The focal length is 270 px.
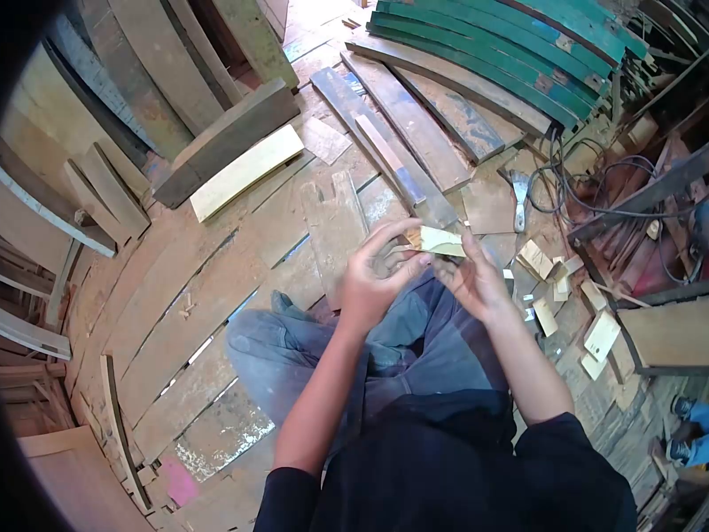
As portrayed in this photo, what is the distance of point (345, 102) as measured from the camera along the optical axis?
778mm

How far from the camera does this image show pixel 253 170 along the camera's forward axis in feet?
2.487

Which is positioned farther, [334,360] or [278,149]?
[278,149]

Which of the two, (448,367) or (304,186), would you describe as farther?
(304,186)

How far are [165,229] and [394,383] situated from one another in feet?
3.174

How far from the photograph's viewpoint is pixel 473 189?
71.3cm

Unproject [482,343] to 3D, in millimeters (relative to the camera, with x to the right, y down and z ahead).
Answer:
(228, 143, 437)

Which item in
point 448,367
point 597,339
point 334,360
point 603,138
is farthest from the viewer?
point 603,138

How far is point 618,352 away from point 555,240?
46.4cm

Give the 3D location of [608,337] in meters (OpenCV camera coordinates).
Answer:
(0.766, 0.232, 0.534)

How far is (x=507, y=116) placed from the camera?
618 mm

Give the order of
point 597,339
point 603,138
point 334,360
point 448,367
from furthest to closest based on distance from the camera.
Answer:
point 603,138 > point 597,339 > point 448,367 > point 334,360

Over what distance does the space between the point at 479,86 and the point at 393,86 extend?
283 mm

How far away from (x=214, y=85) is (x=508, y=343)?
1.176 m

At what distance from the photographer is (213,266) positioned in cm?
79.5

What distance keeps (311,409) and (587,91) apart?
37.86 inches

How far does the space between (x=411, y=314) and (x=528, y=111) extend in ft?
2.192

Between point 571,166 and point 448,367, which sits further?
point 571,166

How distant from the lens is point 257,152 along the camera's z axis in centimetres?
76.8

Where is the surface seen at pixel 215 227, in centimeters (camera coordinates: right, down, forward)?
(-46.4, -12.2, 81.1)

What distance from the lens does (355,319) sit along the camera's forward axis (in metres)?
0.300

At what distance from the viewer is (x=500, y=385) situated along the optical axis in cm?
39.5

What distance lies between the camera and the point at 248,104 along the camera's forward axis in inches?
28.14
